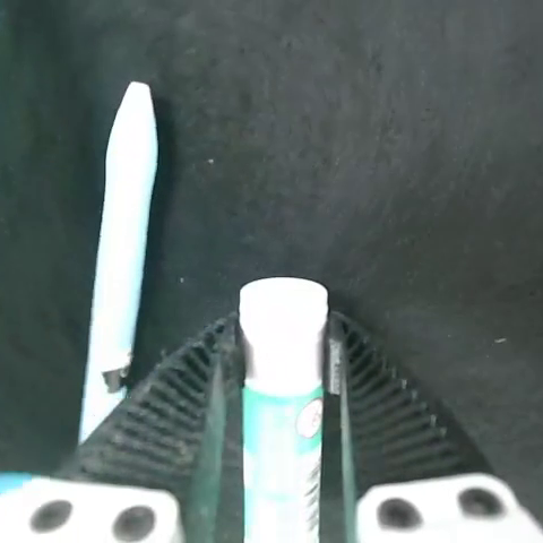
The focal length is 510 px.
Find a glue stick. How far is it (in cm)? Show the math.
Pixel: (283, 310)
Edge pixels: (243, 410), (321, 410)
Size in pixels = 321 - 243 = 78 px
True size ≈ 1.9 cm
Depth = focal length × true size / size in pixels = 510 × 1.9 / 78 = 12.4 cm
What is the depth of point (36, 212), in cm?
13.5
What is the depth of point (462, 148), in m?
0.125
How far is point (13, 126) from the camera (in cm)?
12.7
